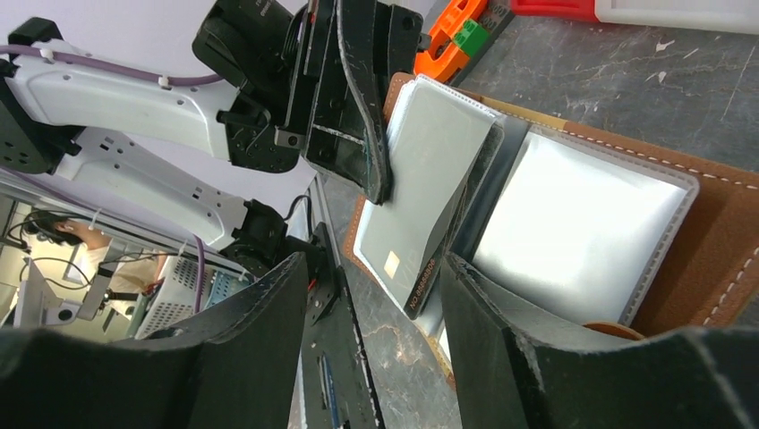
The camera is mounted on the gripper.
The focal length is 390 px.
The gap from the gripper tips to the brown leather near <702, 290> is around 10 centimetres.
